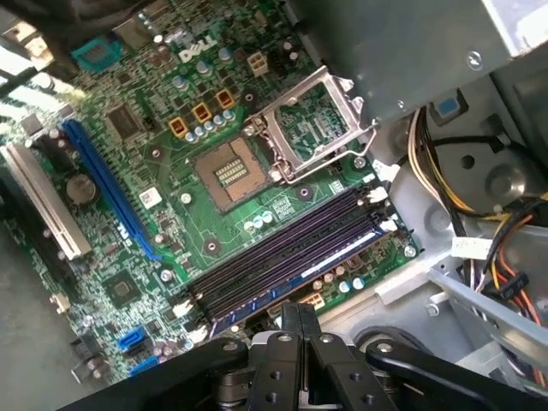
Tell me the distance from the camera to the ram at (291, 274).
Options: 140 mm | 232 mm | 84 mm
232 mm
Of the spot at (374, 18) and the CPU socket at (231, 171), which sits deeper in the scene?
Options: the CPU socket at (231, 171) | the spot at (374, 18)
the CPU socket at (231, 171)
how far is the CPU socket at (231, 171) from the spot at (365, 225) in real life
Options: 62 mm | 99 mm
99 mm
Let me know the depth of the spot at (164, 25).
Options: 228 mm | 323 mm
228 mm
How far into the scene is the spot at (1, 270), counting from the camera?
Options: 221 mm | 439 mm
221 mm
What is the direct line distance between the ram at (291, 274) and the spot at (438, 65)?
Options: 607 mm | 154 mm | 306 mm | 78 mm
154 mm
I wonder if the spot at (438, 65) is further away from the camera than the spot at (266, 298).
Options: Yes | No
No
How far does the spot at (449, 203) lie from the point of view of this shot?
Options: 121 mm | 454 mm | 234 mm
234 mm
